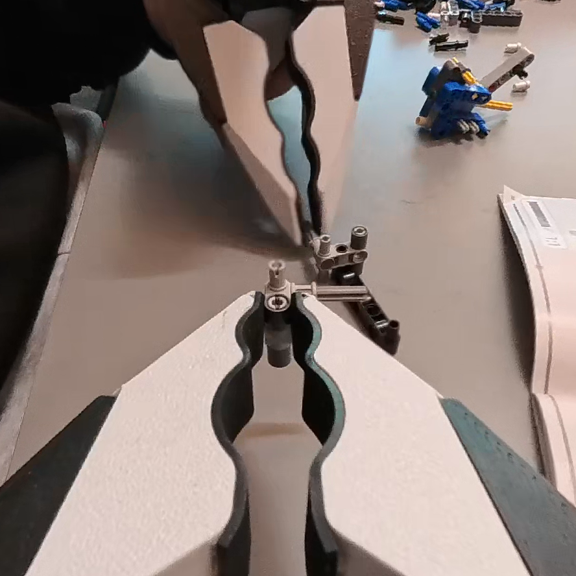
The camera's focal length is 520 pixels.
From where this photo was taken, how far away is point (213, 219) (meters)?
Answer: 0.280m
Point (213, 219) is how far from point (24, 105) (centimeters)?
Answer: 19.6cm
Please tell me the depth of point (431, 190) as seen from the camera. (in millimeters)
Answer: 295mm
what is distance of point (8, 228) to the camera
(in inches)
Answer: 11.4in
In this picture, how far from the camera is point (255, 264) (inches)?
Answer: 10.1in
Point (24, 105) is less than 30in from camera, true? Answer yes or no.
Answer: yes
